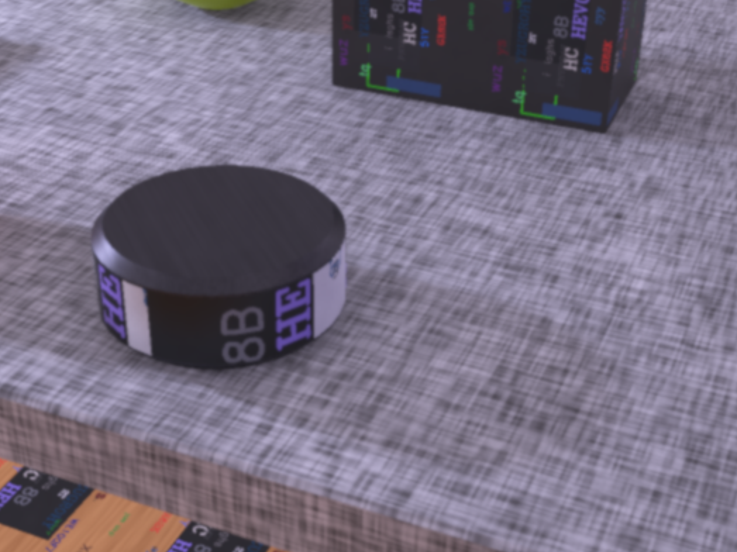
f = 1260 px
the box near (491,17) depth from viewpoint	21.8 inches
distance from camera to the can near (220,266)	15.4 inches
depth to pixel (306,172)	20.6 inches
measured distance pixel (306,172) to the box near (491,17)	4.4 inches
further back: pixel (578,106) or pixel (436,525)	pixel (578,106)
